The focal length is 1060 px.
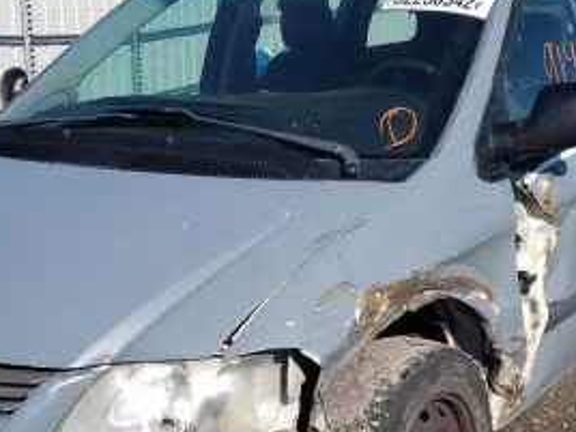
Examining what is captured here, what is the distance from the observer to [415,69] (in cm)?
315

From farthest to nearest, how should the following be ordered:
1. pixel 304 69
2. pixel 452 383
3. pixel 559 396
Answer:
pixel 559 396 > pixel 304 69 > pixel 452 383

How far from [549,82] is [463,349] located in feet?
3.18

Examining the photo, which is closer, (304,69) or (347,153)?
(347,153)

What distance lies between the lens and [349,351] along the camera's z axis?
2454 mm

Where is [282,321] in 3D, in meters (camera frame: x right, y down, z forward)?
(-0.01, 0.23, 2.31)

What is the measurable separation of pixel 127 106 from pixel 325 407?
1340mm

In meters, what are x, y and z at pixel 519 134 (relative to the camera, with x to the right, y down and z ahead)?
(0.67, -0.23, 3.05)

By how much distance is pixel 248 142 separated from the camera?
2.97 meters

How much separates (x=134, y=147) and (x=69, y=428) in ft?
3.60

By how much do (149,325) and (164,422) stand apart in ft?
0.68

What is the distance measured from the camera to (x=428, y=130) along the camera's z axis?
296 cm

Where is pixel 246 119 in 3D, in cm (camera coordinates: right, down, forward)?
(-12, -28, 314)

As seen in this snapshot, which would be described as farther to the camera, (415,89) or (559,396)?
(559,396)

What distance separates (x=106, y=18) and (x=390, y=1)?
122 centimetres

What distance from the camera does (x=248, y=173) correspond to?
2826 millimetres

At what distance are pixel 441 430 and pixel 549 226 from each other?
2.51 feet

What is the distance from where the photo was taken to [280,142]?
2.95 meters

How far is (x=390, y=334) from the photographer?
2.83m

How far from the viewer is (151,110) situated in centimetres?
324

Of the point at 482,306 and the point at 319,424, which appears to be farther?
the point at 482,306

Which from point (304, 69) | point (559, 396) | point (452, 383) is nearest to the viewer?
point (452, 383)

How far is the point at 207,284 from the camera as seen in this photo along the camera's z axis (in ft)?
7.66
